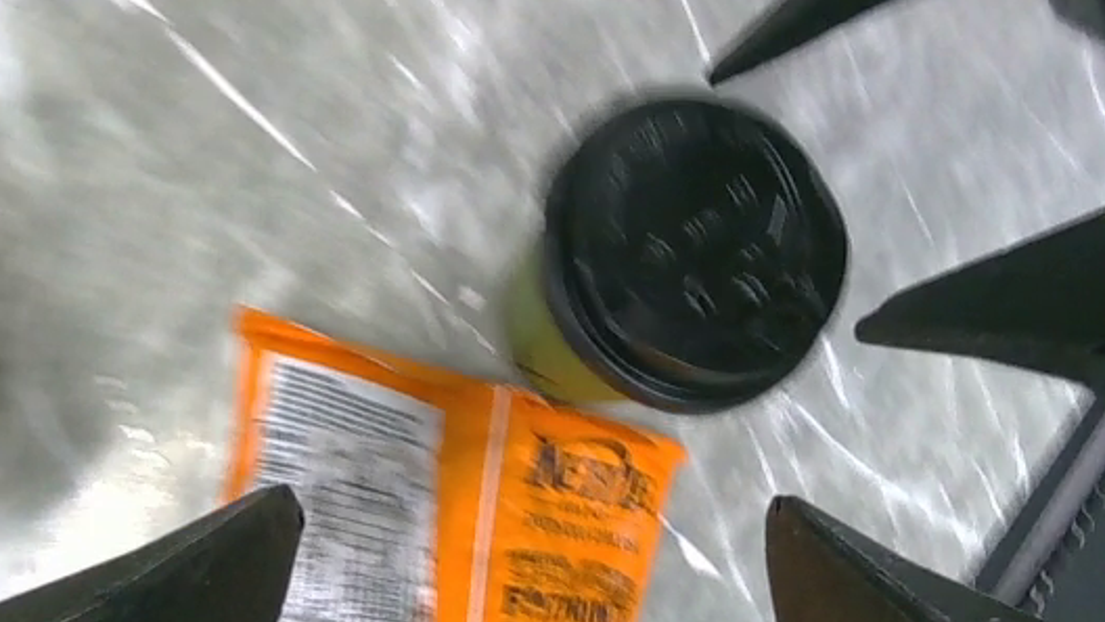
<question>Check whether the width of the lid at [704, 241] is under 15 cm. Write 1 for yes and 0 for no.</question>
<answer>1</answer>
